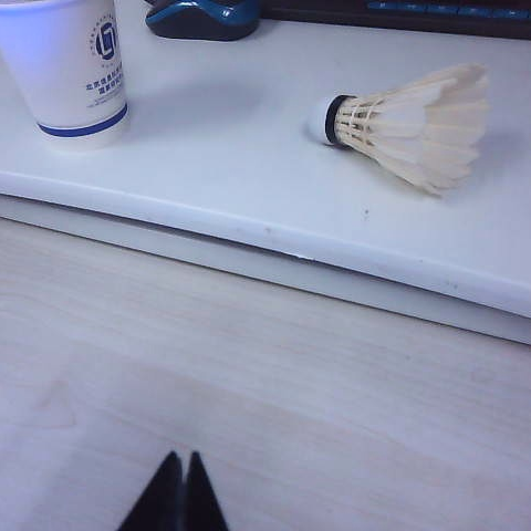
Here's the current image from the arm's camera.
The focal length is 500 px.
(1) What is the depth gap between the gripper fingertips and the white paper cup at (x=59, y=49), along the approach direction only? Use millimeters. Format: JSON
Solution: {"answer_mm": 209}
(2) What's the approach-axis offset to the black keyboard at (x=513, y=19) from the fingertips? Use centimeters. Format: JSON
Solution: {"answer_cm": 33.4}
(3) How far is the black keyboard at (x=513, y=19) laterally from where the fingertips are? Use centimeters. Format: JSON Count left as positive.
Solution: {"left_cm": -19.9}
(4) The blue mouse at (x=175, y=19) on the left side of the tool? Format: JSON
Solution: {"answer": true}
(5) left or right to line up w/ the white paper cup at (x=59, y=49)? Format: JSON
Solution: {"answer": "left"}
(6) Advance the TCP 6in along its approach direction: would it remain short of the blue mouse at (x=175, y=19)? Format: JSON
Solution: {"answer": true}
